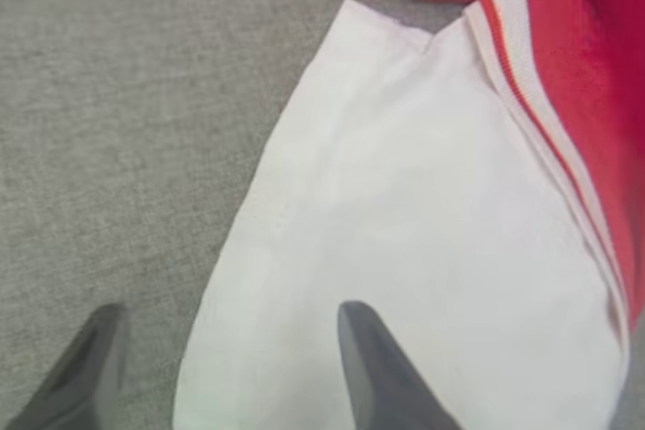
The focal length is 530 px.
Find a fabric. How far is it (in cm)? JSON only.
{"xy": [408, 215], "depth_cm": 14.8}
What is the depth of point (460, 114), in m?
0.151
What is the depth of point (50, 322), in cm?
13.3
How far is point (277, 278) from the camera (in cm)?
14.6
